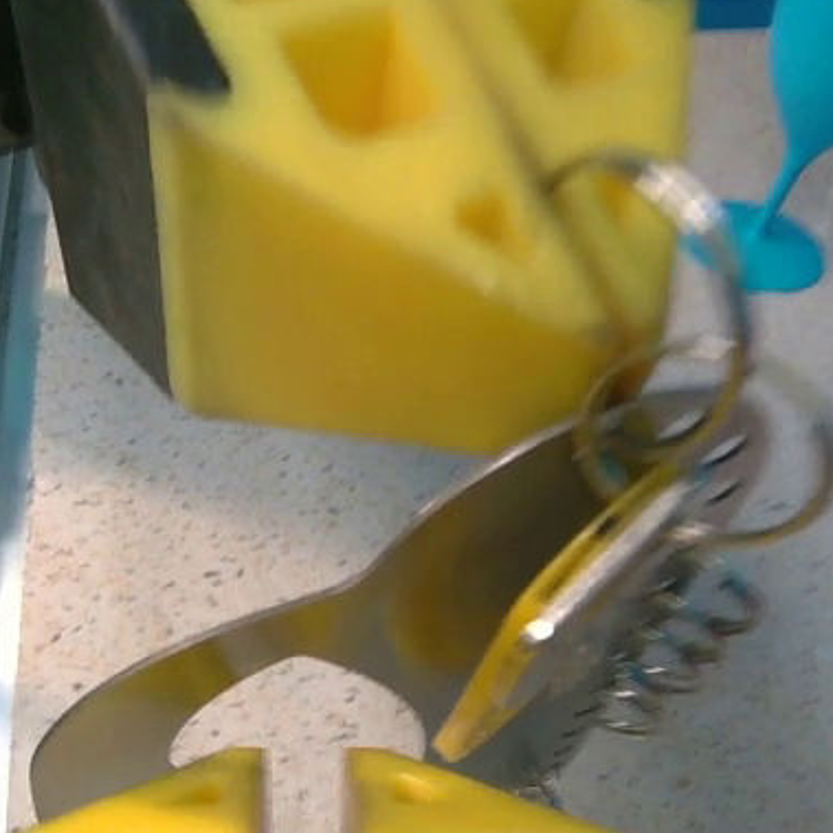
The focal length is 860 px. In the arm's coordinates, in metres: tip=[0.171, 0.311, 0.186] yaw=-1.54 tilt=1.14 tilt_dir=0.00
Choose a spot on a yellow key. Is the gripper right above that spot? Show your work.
Yellow key: pixel (543, 629)
Spot straight below the gripper: below the image
Gap right in the image: about 0.018 m
Gap up in the image: about 0.003 m
Image right, in the arm's axes = (cos(yaw), sin(yaw)) = (cos(-1.54), sin(-1.54)) = (0.031, -1.000)
Image up, in the arm's axes = (-sin(yaw), cos(yaw)) = (1.000, 0.031)
Move = gap right * image right + gap up * image up = 0.018 * (0.031, -1.000) + 0.003 * (1.000, 0.031) = (0.004, -0.018) m
Goal = tip + move = (0.171, 0.311) + (0.004, -0.018) = (0.175, 0.293) m
Distance to move = sqrt(0.004^2 + (-0.018)^2) = 0.018 m
Lined up (within 0.02 m)? 0.018 < 0.02, so yes
